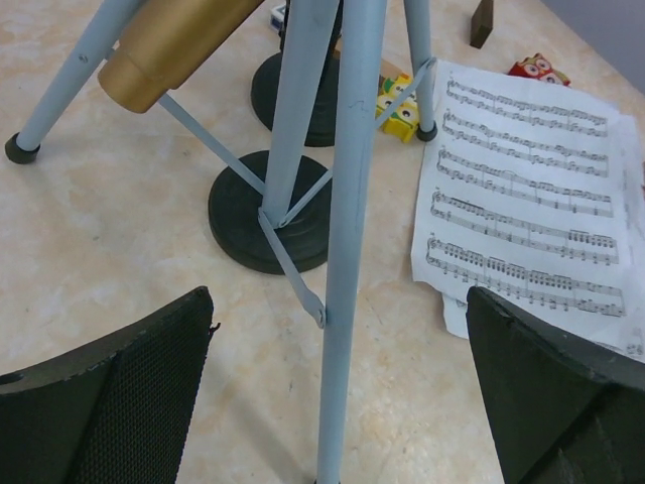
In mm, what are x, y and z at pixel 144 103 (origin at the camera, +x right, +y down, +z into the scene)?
(-78, -61, 194)

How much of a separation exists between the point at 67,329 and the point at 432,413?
0.845ft

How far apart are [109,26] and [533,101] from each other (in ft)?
1.441

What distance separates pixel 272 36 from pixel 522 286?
35.2 centimetres

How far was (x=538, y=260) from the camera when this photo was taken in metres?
0.391

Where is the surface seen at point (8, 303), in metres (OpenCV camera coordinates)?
(-0.206, 0.040, 0.291)

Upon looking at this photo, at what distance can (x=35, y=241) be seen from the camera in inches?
12.33

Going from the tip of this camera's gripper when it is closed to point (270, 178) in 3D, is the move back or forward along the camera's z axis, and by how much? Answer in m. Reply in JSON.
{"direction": "forward", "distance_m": 0.125}

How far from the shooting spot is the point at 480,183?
16.57 inches

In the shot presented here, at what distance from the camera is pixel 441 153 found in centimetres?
42.8

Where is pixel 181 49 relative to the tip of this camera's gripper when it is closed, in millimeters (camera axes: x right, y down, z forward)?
(-63, -97, 29)

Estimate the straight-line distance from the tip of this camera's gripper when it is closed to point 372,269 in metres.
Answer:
0.209

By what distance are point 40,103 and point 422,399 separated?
32.1 centimetres

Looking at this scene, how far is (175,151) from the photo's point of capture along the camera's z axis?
369mm

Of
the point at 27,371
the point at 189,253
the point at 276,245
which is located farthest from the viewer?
the point at 189,253

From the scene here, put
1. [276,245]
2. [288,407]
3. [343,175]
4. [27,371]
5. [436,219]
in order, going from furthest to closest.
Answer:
[436,219] → [288,407] → [276,245] → [343,175] → [27,371]

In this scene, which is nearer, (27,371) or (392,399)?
(27,371)

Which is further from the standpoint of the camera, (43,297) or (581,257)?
(581,257)

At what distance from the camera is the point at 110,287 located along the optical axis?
0.308 metres

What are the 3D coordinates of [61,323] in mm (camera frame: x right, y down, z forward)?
(-172, 54, 292)

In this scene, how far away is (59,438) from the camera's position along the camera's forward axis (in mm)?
69

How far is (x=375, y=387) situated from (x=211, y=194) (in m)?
0.192

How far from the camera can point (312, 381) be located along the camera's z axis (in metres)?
0.306

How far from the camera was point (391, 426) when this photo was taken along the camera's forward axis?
0.993 ft

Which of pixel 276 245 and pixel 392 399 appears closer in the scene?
pixel 276 245

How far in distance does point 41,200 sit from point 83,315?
0.097m

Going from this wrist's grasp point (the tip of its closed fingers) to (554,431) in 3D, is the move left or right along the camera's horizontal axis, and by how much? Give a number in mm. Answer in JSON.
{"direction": "right", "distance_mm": 42}
